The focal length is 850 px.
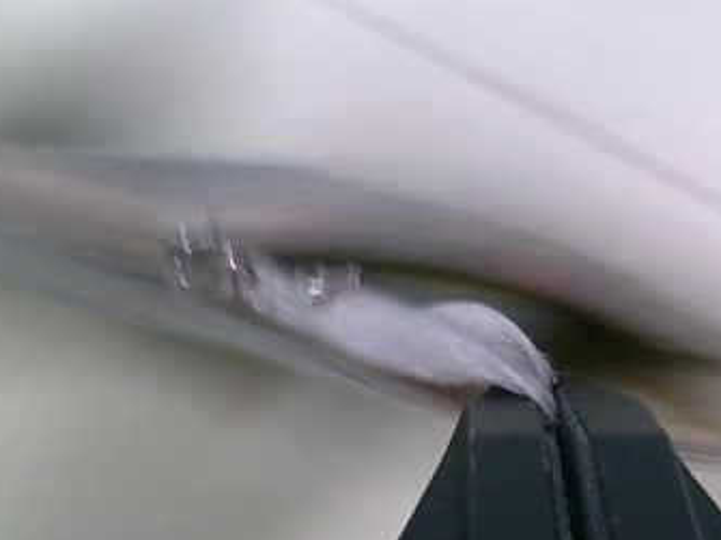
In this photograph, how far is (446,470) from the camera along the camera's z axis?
73 millimetres

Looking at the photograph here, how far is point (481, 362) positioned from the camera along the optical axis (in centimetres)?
9.7

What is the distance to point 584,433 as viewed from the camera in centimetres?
7.5

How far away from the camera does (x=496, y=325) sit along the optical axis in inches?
3.91

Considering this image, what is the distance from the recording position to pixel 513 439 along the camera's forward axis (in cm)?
7.4
